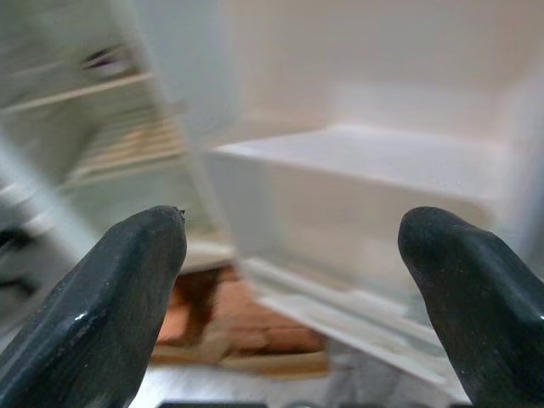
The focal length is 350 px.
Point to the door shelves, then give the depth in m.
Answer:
(365, 161), 0.339 m

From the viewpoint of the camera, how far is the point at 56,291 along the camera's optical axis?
0.204 ft

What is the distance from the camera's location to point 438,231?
0.083 metres

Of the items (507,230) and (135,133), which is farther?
(135,133)

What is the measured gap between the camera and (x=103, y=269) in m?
0.064

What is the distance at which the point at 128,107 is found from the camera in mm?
903

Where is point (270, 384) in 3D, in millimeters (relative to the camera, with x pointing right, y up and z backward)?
(-11, -441, -852)

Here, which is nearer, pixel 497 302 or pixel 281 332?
pixel 497 302

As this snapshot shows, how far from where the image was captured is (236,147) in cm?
41.4

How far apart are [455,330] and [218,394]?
0.914 m

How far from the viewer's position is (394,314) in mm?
505

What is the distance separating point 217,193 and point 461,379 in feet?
1.404

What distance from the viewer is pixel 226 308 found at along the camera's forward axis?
79.4 centimetres

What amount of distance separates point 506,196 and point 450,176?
48mm

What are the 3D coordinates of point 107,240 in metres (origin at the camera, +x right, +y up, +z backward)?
(-0.035, -0.007, -0.072)

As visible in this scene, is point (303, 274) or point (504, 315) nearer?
point (504, 315)

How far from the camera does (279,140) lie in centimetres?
39.7

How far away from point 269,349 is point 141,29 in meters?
0.719
